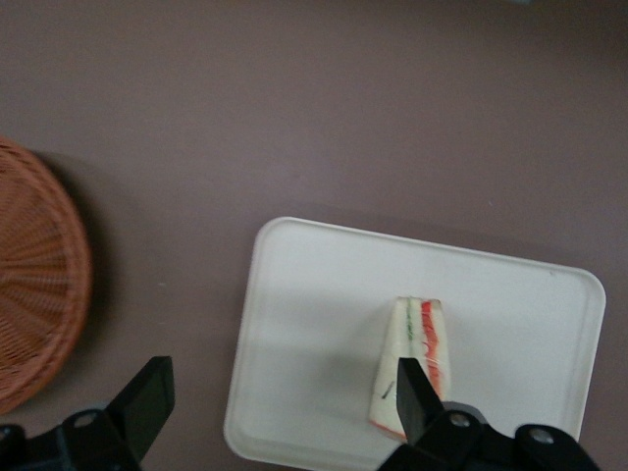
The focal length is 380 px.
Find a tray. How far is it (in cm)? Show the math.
Location: (314, 323)
Endpoints: (239, 333), (586, 394)
Span in the image = sqrt((586 - 239)^2 + (394 - 333)^2) = 352 px
Physical span: about 37.0 cm
Depth = focal length * physical span / span in the image = 380 * 37.0 / 352 = 39.9 cm
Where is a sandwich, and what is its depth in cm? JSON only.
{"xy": [414, 333], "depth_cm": 37.3}
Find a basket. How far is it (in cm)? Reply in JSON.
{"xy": [30, 286], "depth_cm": 39.5}
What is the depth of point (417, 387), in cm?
12.3
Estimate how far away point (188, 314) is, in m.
0.411
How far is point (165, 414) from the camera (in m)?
0.142
